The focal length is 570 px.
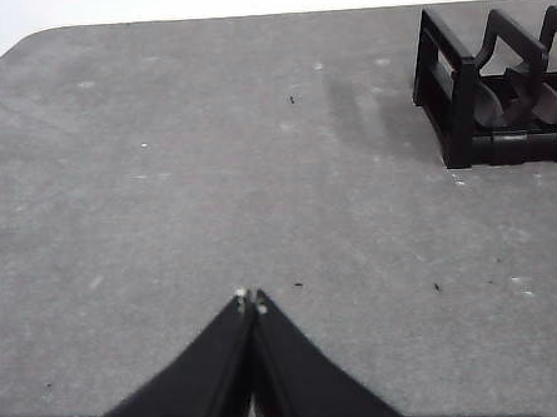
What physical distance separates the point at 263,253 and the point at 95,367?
0.114 metres

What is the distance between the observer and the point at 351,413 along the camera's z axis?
80mm

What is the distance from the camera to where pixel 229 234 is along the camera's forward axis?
35.3 cm

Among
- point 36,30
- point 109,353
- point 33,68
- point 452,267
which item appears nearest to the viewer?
point 109,353

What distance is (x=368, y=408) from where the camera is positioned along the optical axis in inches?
3.25

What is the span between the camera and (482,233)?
0.345 meters

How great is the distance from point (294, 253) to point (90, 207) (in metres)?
0.149

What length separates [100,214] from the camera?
0.377m

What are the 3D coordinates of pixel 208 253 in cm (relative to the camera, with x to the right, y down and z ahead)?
(-4.2, 2.7, 33.8)

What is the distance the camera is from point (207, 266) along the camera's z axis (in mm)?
329

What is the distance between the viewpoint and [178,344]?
0.918 ft

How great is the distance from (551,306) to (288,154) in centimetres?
21.0

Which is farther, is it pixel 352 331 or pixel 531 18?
pixel 531 18

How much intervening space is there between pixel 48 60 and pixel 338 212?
445 millimetres

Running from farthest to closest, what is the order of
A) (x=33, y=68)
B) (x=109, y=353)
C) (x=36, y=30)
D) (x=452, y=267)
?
(x=36, y=30) → (x=33, y=68) → (x=452, y=267) → (x=109, y=353)

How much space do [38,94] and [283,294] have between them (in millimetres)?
386

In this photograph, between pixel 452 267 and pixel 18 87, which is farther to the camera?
pixel 18 87

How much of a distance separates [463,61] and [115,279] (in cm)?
25.4

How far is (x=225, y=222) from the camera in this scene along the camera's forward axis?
36.4cm

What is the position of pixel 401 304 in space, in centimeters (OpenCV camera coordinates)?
(6.3, 5.0, 29.8)

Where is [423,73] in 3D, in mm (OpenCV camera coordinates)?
(121, -113, 481)

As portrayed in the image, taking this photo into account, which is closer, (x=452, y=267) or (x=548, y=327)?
(x=548, y=327)

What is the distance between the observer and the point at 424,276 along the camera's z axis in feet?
1.037
